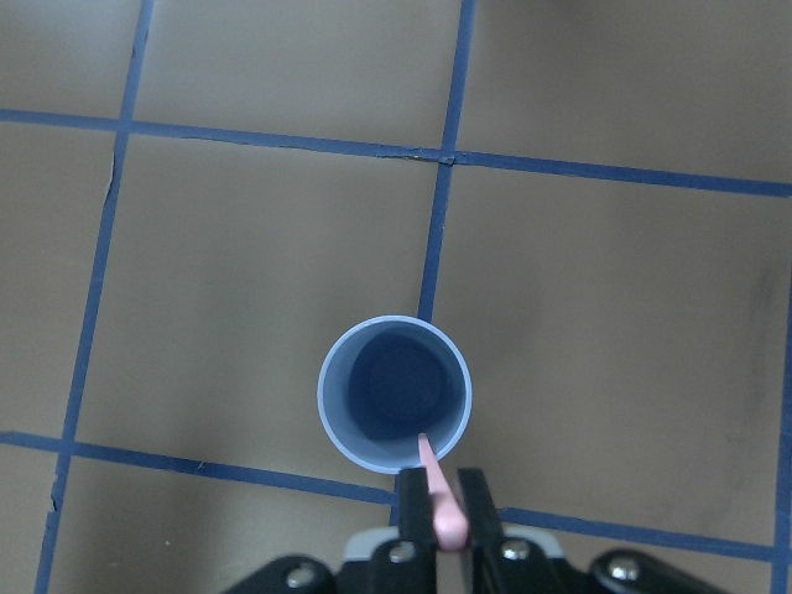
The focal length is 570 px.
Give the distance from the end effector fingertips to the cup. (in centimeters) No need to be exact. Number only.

24

